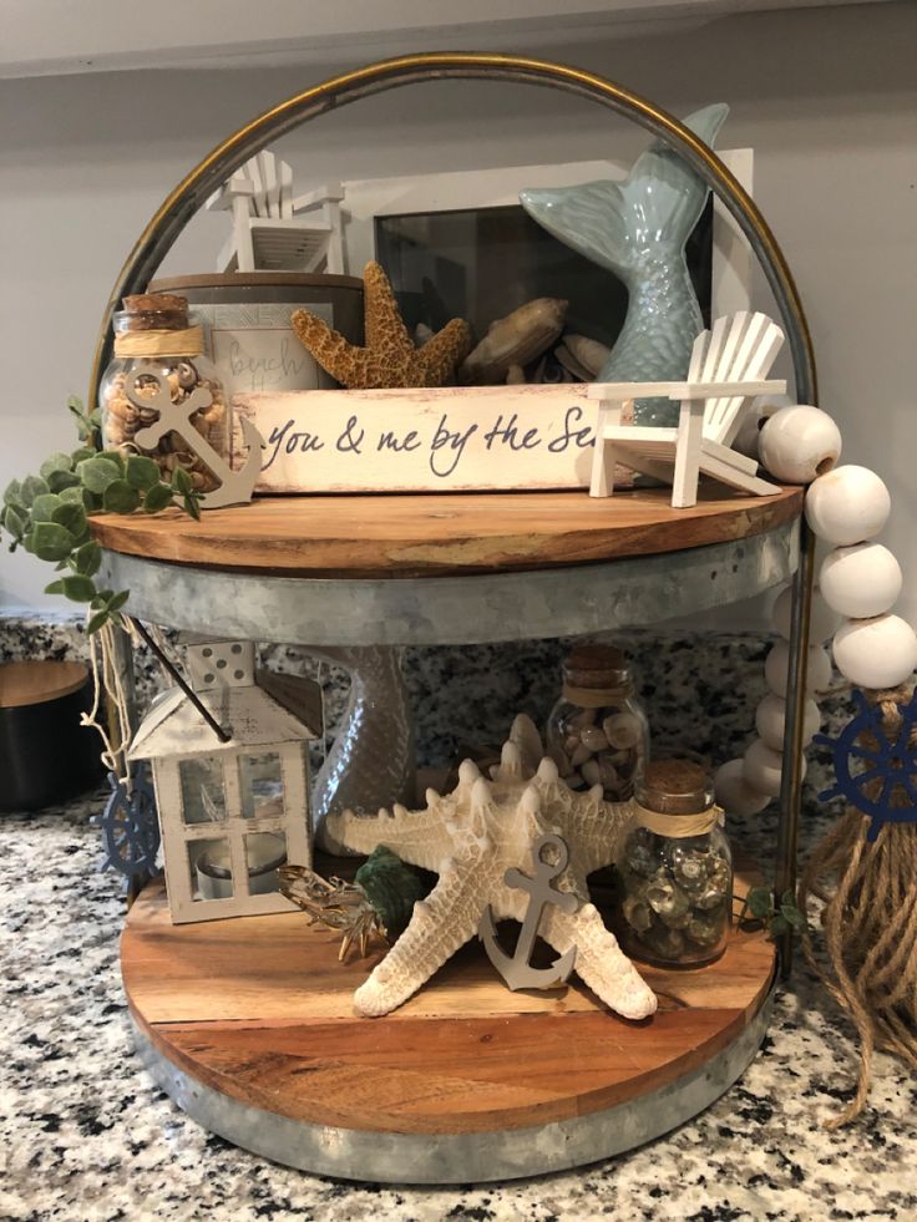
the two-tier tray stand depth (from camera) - 24.3 in.
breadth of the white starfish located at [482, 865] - 5.8 in.
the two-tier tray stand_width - 11.7 in.
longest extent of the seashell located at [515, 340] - 2.7 in.
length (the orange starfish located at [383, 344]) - 3.5 in.
